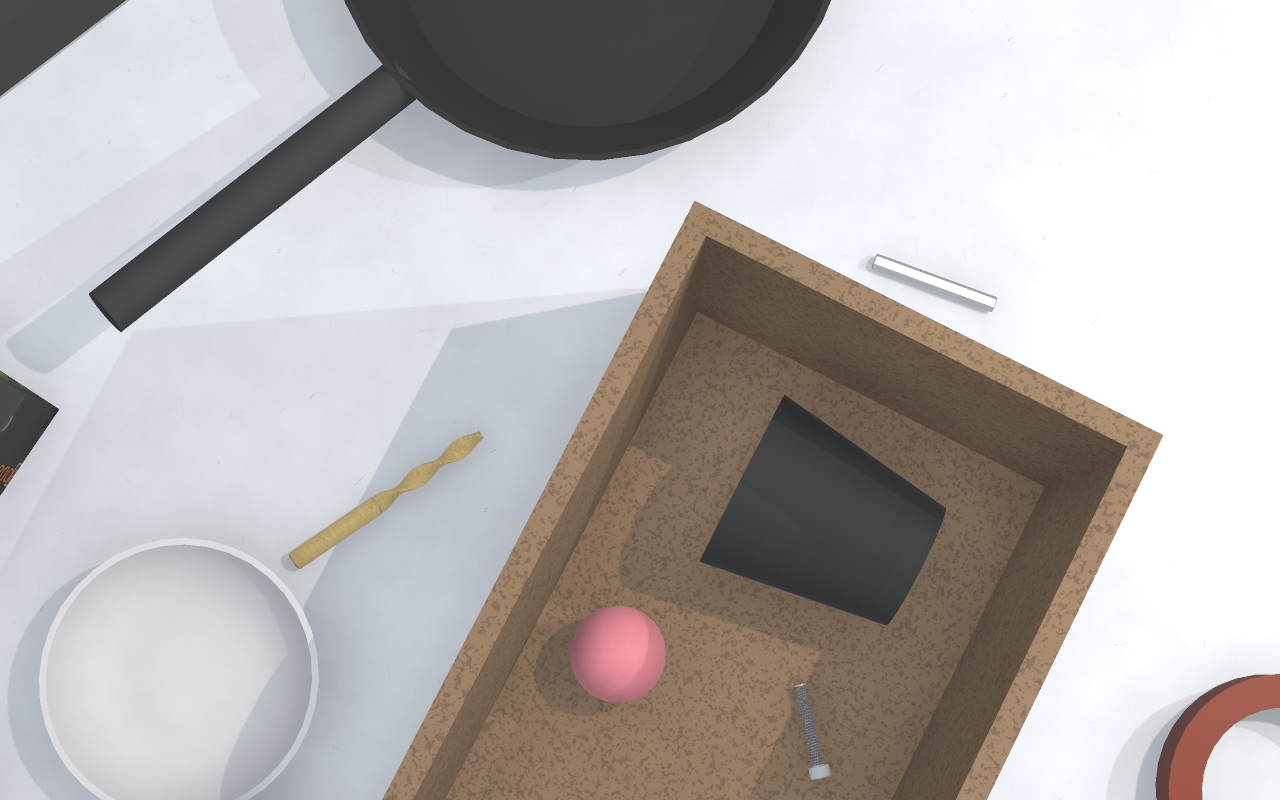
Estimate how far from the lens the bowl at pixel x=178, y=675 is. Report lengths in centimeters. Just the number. 93.3
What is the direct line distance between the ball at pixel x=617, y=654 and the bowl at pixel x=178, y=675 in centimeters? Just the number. 20.6
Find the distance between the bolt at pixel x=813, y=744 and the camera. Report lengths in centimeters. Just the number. 92.1
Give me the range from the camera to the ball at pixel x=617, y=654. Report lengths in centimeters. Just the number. 89.1
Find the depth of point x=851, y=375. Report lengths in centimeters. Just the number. 91.6
